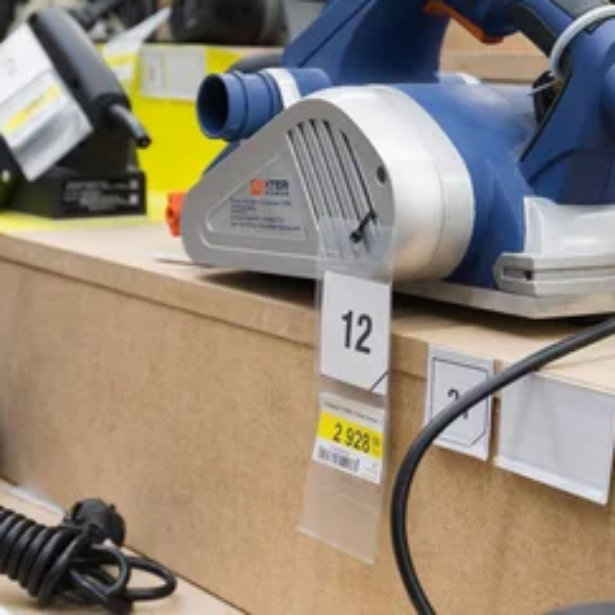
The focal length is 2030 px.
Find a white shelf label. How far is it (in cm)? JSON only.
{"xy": [29, 102], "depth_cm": 142.8}
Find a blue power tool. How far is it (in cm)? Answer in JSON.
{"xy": [444, 137], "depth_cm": 106.7}
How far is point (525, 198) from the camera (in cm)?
104.9
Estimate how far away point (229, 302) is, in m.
1.141
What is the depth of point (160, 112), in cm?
166.8
